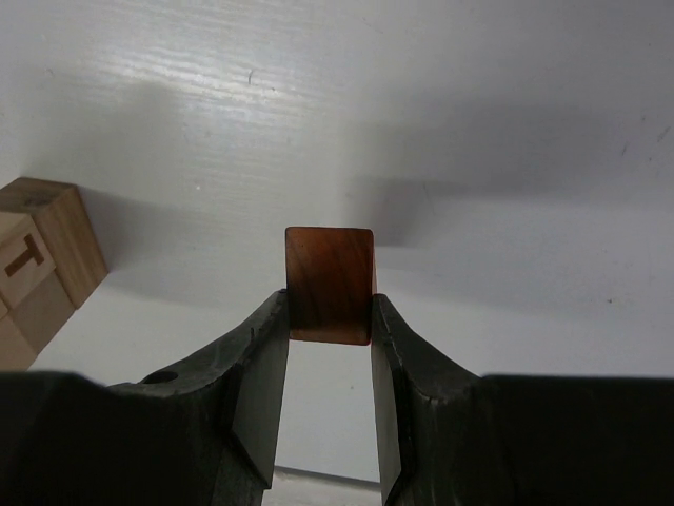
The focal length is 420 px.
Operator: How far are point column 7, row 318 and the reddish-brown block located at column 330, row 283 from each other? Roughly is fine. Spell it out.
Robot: Five inches.
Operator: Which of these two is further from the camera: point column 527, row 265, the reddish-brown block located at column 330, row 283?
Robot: Point column 527, row 265.
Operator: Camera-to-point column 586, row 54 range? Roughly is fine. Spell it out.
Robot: Six inches.
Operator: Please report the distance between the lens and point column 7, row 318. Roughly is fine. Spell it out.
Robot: Seven inches.
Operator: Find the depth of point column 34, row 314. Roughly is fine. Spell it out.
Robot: Seven inches.
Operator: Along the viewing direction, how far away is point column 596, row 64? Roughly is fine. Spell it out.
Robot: Six inches.
